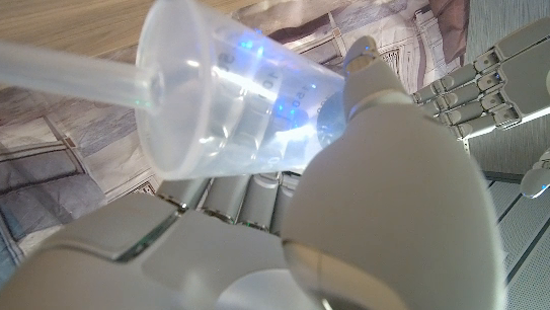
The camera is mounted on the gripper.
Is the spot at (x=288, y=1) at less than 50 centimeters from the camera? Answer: no
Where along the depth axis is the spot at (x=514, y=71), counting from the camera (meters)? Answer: 0.255
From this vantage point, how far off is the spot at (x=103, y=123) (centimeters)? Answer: 49.1
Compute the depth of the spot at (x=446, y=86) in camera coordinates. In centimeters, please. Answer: 28.6
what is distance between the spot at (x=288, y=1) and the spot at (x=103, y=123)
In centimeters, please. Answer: 56.1
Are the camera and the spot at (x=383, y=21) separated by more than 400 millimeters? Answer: yes
